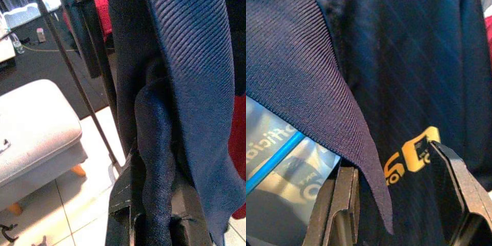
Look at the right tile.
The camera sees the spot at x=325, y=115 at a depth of 88 millimeters.
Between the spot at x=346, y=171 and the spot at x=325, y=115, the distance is 25 millimeters.
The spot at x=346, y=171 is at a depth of 85 millimeters.
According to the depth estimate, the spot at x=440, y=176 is 93 millimeters from the camera.
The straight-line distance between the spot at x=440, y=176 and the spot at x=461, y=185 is 16 millimeters.
